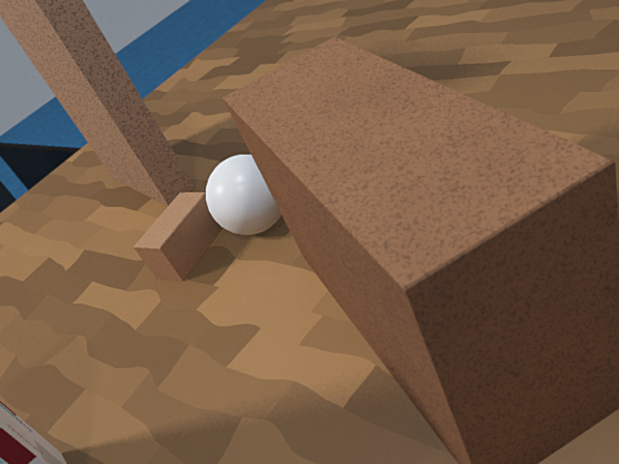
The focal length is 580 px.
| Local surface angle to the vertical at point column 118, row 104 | 0° |
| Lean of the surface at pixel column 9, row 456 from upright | 0° |
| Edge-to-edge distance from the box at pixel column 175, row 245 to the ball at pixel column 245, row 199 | 0.3 in |
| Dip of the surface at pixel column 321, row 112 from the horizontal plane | 0° |
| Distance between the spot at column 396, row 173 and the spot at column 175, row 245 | 11.1 in |
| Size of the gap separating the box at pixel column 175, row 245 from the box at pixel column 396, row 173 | 4.0 in |
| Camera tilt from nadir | 55° |
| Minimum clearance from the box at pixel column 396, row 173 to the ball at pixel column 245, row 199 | 1.5 in |
